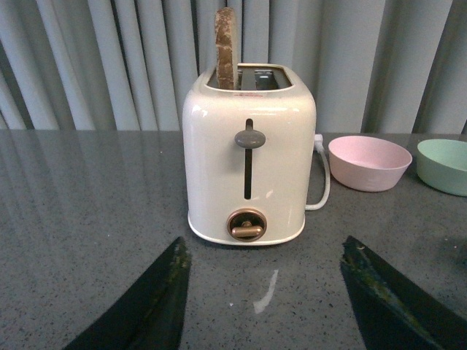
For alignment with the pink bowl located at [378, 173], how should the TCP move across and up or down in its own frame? right: 0.187 meters, then down: 0.119 meters
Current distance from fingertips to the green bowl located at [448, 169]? 0.415 meters
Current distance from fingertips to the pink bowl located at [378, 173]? 0.345 meters
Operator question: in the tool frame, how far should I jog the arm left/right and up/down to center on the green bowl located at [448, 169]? right: 0.289 meters, then down: 0.118 meters
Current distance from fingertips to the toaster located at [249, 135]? 0.141 meters
